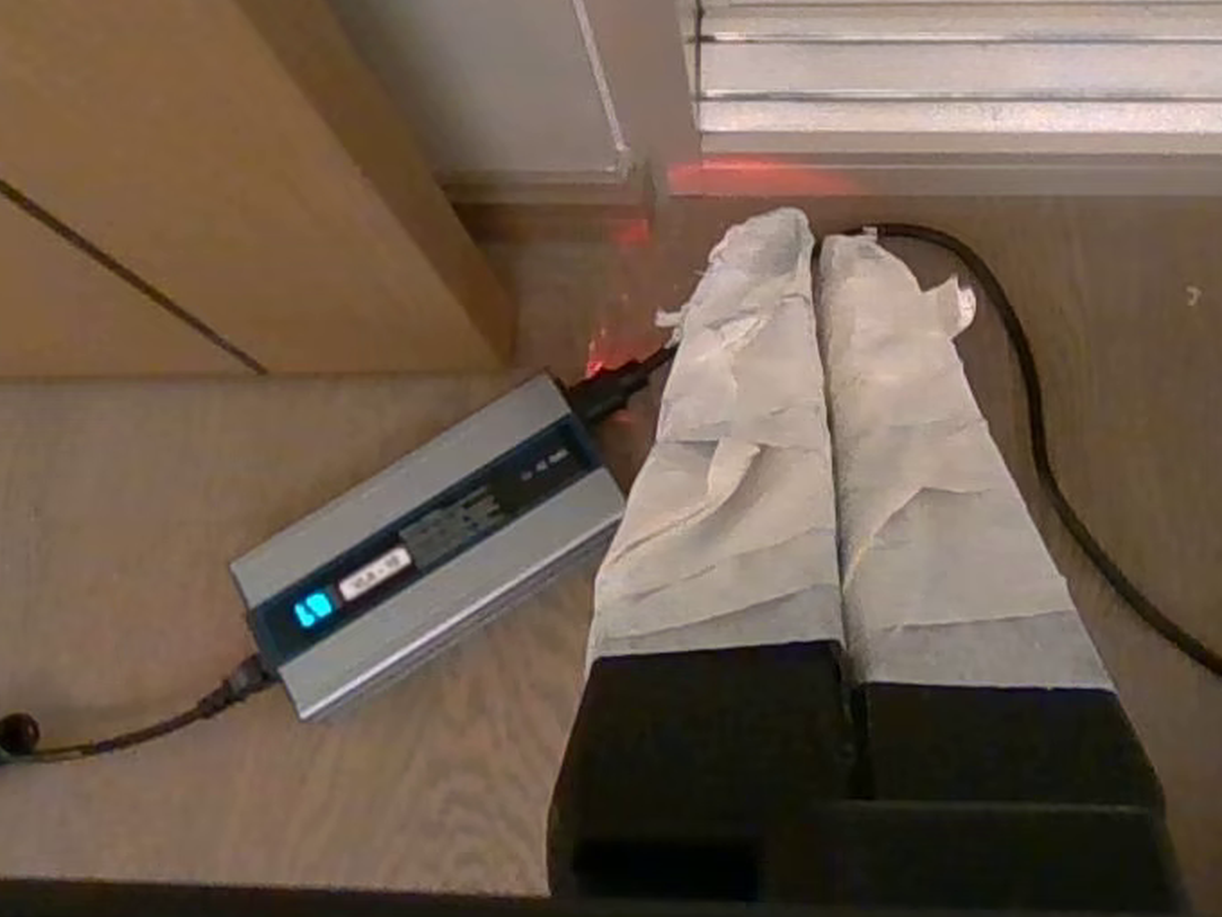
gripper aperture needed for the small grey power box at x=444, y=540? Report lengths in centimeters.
Something like 10.5 centimeters.
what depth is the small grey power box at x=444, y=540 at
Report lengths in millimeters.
Depth: 673 millimeters.
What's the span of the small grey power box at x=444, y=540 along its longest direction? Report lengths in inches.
It measures roughly 8.7 inches.
